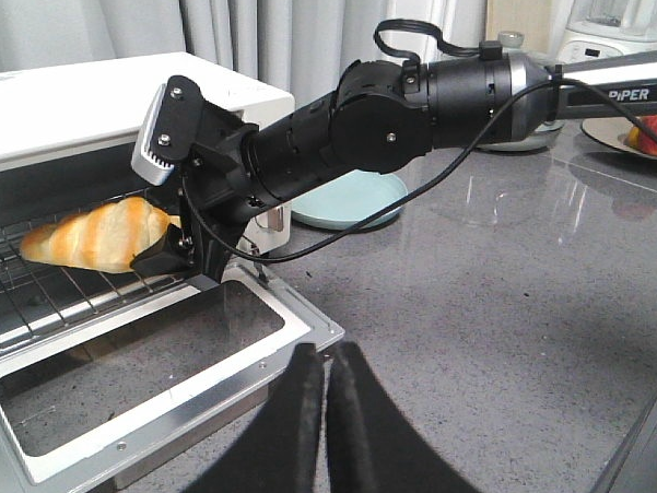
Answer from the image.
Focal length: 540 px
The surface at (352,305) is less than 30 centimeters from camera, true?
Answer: No
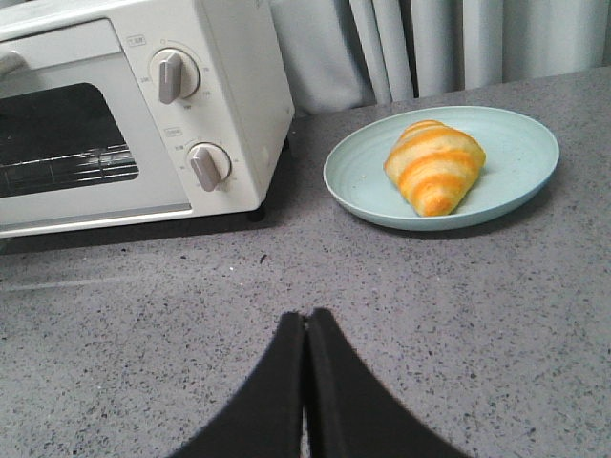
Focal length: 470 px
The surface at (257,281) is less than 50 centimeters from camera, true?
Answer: Yes
